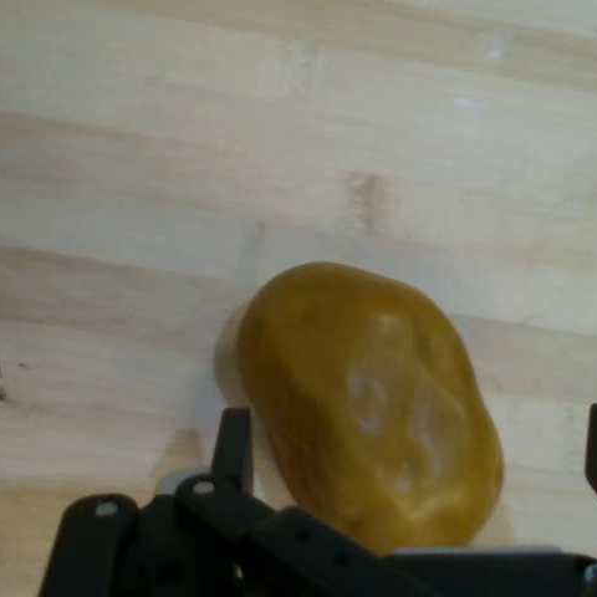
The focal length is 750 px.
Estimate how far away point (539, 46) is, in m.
0.295
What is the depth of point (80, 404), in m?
0.235
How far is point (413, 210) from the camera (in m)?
0.268
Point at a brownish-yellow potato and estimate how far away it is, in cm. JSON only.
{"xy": [356, 370], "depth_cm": 20.0}
